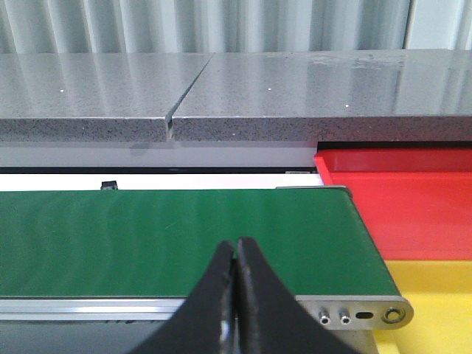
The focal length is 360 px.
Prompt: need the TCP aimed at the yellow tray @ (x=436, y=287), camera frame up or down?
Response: Down.

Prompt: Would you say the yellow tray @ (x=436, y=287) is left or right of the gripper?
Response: Right.

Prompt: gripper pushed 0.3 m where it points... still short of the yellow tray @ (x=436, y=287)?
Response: No.

